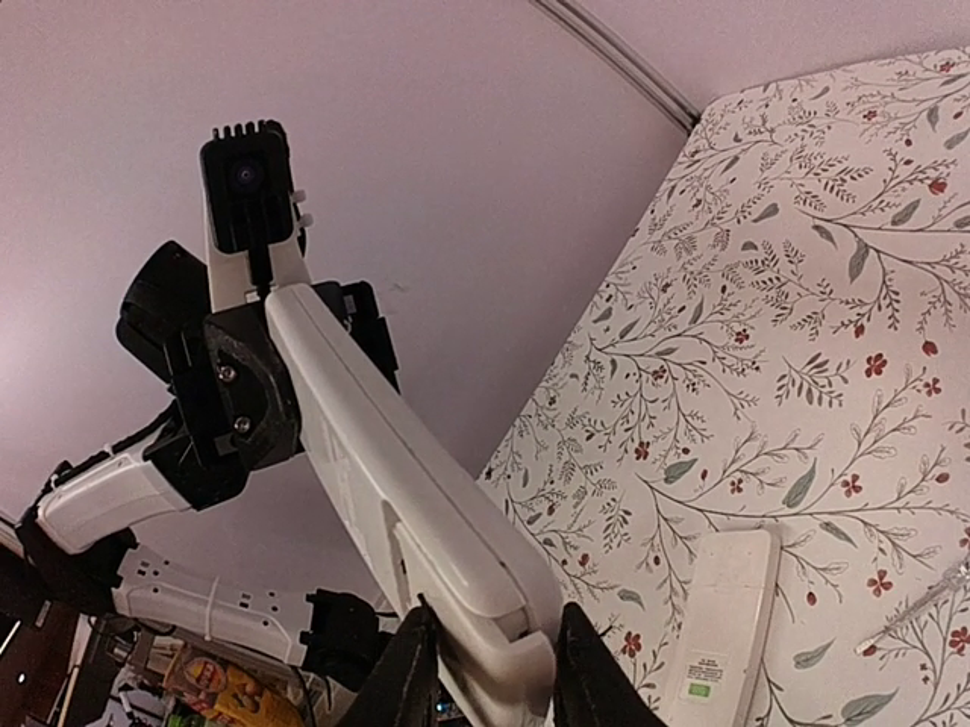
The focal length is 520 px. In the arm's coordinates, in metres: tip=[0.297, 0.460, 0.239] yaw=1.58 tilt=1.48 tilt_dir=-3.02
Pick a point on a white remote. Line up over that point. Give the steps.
White remote: at (713, 680)
Where the gripper would land: (866, 695)
Gap right in the picture ~ -0.075 m
Gap up in the picture ~ 0.046 m
Picture right, in the arm's axes = (cos(yaw), sin(yaw)) = (cos(1.58), sin(1.58)) = (-0.009, 1.000)
Picture up, in the arm's axes = (-sin(yaw), cos(yaw)) = (-1.000, -0.009)
Move = gap right * picture right + gap up * picture up = -0.075 * (-0.009, 1.000) + 0.046 * (-1.000, -0.009) = (-0.045, -0.075) m
Target = tip + move = (0.297, 0.460) + (-0.045, -0.075) = (0.252, 0.385) m
Distance to move = sqrt((-0.045)**2 + (-0.075)**2) = 0.087 m
Lined up to begin with (within 0.02 m)? 0.087 >= 0.02, so no
